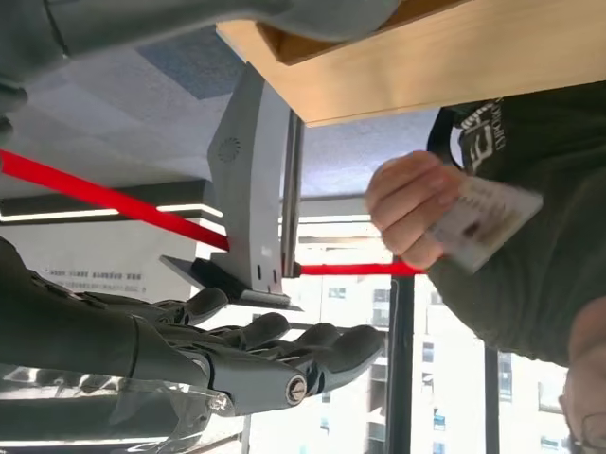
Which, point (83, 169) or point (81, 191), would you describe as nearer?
point (81, 191)

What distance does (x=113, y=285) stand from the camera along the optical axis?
10.750 ft

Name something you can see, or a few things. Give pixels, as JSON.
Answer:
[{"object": "card", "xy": [485, 223]}]

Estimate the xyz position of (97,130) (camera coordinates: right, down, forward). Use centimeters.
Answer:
(-128.5, -60.7, 244.0)

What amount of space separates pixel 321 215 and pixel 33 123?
2272mm

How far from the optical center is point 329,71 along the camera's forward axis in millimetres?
522

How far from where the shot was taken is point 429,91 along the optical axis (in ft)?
1.837

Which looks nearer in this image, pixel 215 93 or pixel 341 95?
pixel 341 95

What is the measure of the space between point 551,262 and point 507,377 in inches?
100.44

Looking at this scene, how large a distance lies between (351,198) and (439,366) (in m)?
1.489

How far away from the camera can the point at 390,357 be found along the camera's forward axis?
9.840ft

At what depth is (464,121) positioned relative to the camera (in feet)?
3.018

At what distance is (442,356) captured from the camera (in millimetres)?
2979

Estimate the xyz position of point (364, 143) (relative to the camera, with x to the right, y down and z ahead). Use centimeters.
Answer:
(37.2, -52.0, 258.0)

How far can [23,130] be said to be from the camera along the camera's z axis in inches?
98.04

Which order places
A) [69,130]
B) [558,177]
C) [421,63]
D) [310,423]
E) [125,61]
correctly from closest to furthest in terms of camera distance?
[421,63] → [558,177] → [125,61] → [69,130] → [310,423]

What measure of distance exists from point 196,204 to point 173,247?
1.277ft

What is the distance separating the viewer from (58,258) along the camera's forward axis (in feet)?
11.587
